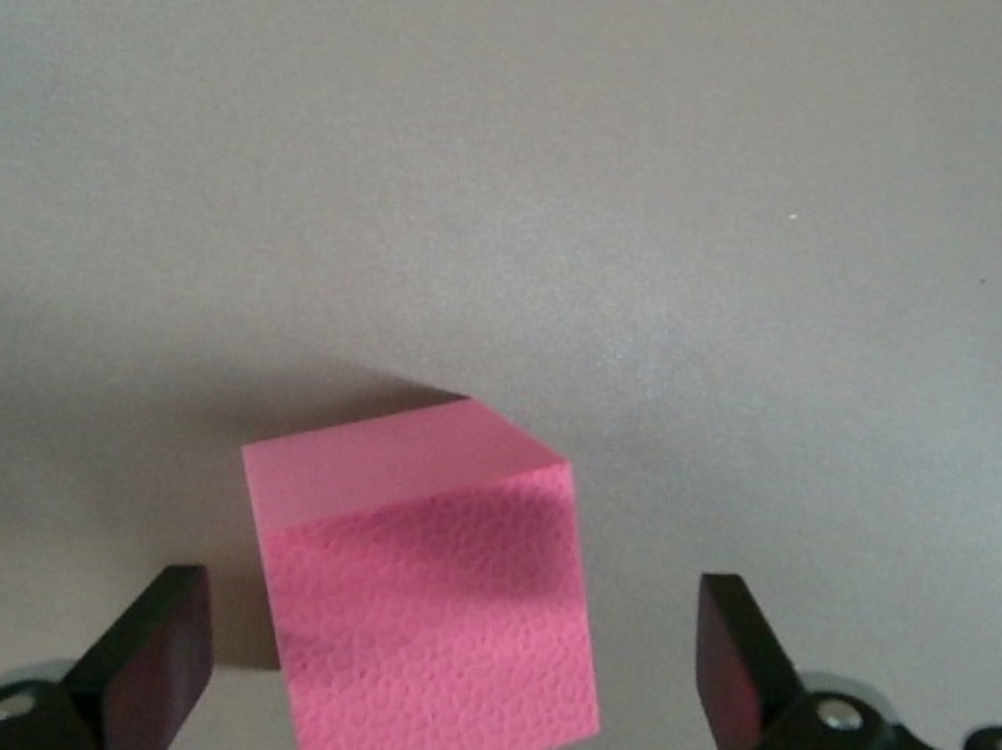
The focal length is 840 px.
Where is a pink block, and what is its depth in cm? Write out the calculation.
Location: (426, 597)
Edges: (275, 630), (580, 574)
Span in pixels = √((580 - 275)² + (630 - 574)²) = 310 px
Actual span ≈ 5.7 cm
Distance from the camera = focal length × actual span / span in pixels = 840 × 5.7 / 310 = 15.4 cm
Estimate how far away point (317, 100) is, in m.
0.195
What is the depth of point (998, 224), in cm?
26.9
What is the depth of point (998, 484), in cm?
28.0
